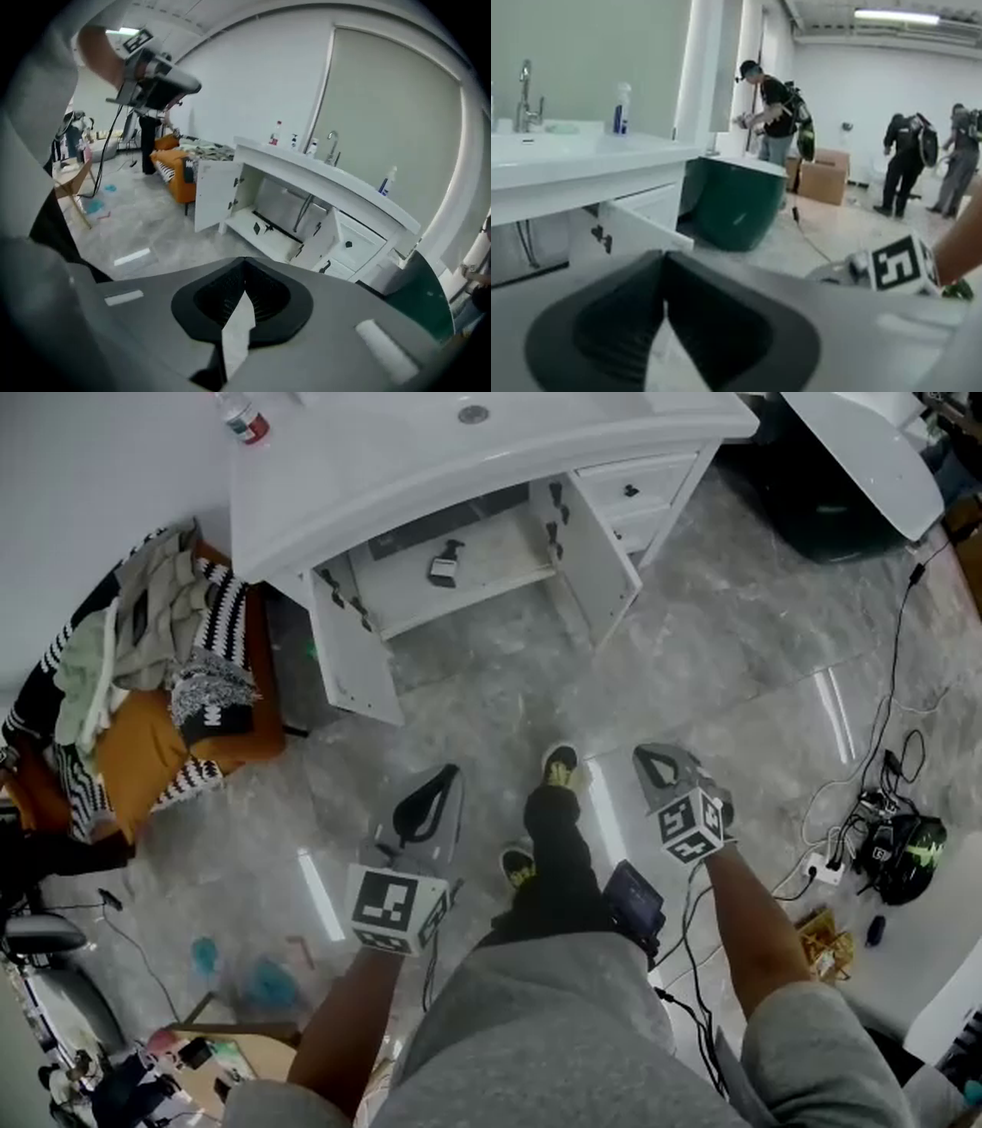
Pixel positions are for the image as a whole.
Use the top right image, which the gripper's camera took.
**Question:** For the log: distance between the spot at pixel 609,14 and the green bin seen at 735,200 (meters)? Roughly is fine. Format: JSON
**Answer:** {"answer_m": 1.30}

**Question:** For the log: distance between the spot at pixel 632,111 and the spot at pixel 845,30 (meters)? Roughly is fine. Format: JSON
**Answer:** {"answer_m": 4.20}

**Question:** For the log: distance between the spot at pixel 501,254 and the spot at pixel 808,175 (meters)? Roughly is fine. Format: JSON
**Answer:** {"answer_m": 3.24}

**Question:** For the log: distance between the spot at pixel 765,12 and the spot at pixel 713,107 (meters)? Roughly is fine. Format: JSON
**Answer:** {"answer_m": 1.93}

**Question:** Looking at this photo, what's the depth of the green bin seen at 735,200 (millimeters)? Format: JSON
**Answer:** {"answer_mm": 1486}

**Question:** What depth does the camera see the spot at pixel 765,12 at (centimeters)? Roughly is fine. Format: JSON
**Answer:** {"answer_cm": 286}

